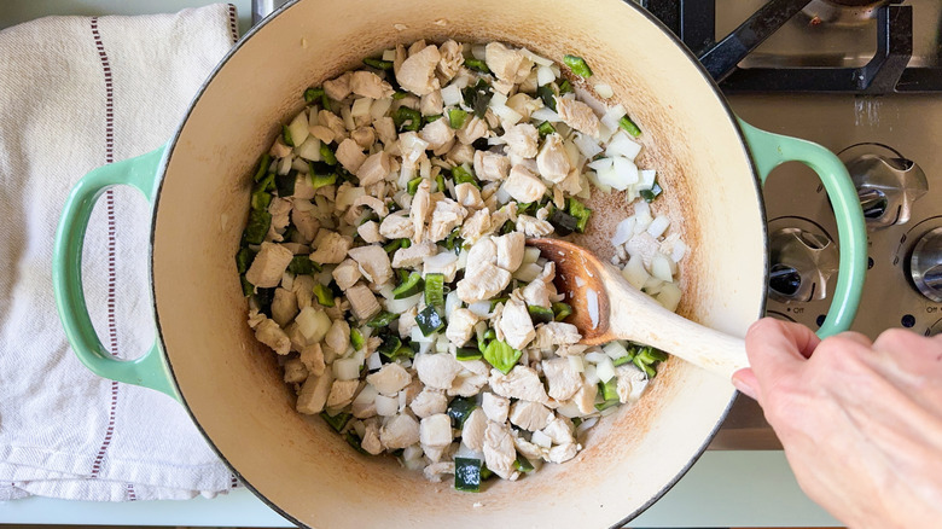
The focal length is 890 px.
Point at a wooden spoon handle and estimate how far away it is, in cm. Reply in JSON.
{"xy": [670, 330], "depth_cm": 40.4}
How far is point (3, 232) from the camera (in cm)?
45.3
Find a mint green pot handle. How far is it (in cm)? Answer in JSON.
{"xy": [71, 274], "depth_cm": 38.1}
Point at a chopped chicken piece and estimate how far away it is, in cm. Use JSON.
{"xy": [500, 451], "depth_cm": 45.9}
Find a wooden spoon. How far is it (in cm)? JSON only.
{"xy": [633, 312], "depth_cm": 42.3}
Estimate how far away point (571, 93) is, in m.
0.475
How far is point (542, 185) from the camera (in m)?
0.458
